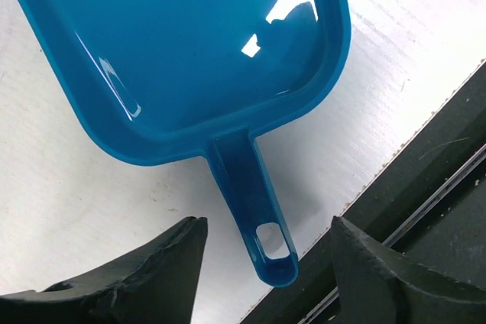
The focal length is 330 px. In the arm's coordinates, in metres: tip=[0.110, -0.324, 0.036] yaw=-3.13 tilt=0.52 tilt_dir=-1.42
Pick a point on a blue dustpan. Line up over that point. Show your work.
Blue dustpan: at (187, 72)
Where the gripper would land: (271, 224)
Offset right in the image: about -0.038 m
Offset up in the image: about 0.064 m
Image right, in the arm's axes = (cos(yaw), sin(yaw)) = (cos(-3.13), sin(-3.13)) = (-1.000, -0.012)
Image up, in the arm's axes = (-sin(yaw), cos(yaw)) = (0.012, -1.000)
Move = offset right * image right + offset up * image up = -0.038 * (-1.000, -0.012) + 0.064 * (0.012, -1.000) = (0.039, -0.064) m
Goal = tip + move = (0.110, -0.324) + (0.039, -0.064) = (0.149, -0.388) m
Length of the move = sqrt(0.039^2 + (-0.064)^2) = 0.075 m
Lined up to begin with (within 0.02 m)? 0.075 >= 0.02, so no
